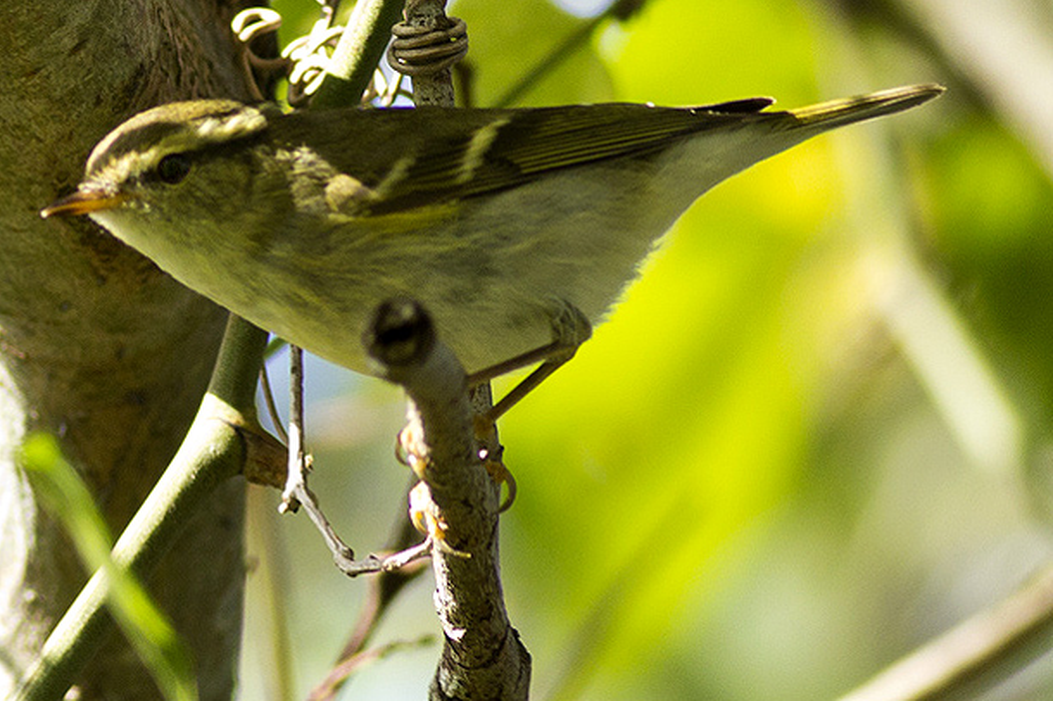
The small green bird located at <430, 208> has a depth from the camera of 234 mm.
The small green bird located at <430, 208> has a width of 30 mm.
